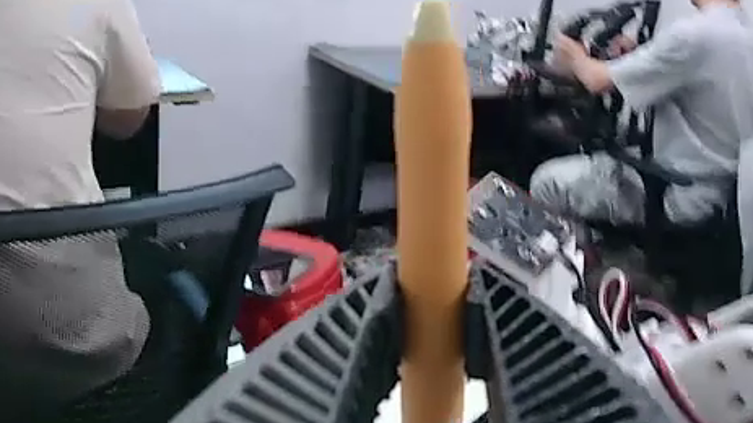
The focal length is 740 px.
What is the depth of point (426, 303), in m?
0.127
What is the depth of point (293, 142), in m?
2.510
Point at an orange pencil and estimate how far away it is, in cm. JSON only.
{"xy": [433, 98], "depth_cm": 12.0}
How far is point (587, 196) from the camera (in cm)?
207.5
